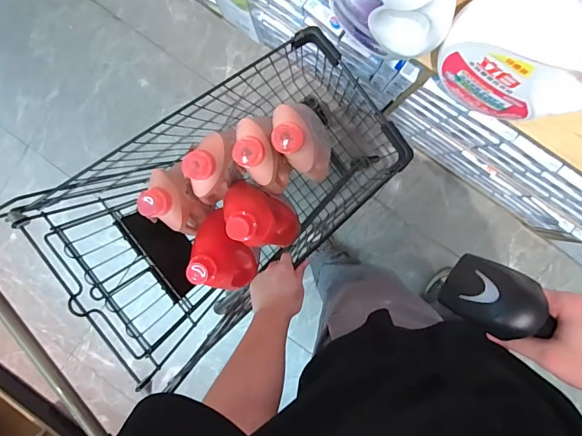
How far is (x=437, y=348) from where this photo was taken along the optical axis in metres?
0.55

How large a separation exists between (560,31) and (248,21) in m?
0.86

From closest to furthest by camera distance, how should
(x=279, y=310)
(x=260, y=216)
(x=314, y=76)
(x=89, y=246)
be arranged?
(x=279, y=310)
(x=89, y=246)
(x=260, y=216)
(x=314, y=76)

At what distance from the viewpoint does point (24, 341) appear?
2.231 ft

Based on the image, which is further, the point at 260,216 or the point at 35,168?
the point at 35,168

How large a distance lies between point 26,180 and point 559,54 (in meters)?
1.73

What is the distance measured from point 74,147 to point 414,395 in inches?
65.16

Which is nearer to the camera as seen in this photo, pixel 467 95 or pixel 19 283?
pixel 467 95

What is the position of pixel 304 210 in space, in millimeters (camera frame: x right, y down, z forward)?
(34, -20, 1111)

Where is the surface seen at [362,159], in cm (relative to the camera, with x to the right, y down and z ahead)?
(17.6, -14.7, 103.6)

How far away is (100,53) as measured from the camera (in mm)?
1623

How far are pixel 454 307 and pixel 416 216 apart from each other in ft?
3.81

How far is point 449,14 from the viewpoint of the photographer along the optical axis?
1.890 feet

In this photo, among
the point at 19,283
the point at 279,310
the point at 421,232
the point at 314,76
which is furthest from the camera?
the point at 19,283

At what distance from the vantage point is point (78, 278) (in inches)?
28.20

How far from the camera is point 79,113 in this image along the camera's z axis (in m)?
1.64

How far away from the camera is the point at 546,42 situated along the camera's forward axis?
22.50 inches

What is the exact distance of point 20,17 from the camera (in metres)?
1.70

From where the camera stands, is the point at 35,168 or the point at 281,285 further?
the point at 35,168

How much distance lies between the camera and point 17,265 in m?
1.75

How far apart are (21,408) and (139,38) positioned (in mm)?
1684

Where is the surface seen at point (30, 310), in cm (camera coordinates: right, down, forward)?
(-115.7, 41.0, 172.2)

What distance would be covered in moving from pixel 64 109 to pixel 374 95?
131.4 centimetres
